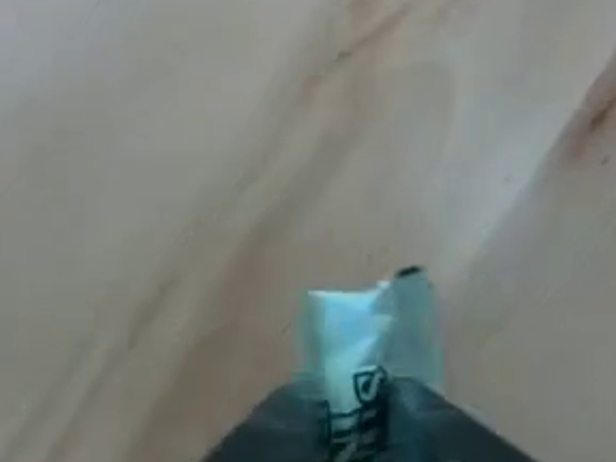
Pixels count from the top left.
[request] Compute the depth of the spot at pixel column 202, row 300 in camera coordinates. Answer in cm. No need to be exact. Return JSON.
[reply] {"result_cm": 10}
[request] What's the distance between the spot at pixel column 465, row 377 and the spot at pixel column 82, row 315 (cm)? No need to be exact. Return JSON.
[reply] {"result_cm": 6}
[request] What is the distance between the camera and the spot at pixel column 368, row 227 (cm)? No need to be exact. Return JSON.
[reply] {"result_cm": 10}
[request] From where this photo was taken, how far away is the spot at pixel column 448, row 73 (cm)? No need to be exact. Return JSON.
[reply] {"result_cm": 11}
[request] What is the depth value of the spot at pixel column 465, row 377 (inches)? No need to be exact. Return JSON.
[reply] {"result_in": 4}
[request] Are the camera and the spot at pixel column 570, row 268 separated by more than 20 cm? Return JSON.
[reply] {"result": false}
